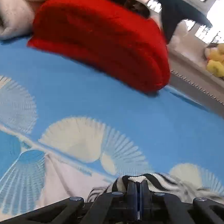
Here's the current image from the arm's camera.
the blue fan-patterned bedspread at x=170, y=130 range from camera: 61.0 cm
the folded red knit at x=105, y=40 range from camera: 62.9 cm
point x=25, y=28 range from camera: 63.5 cm
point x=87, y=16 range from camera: 58.3 cm
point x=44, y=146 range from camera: 36.4 cm
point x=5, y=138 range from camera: 33.5 cm
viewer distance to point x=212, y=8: 155.0 cm
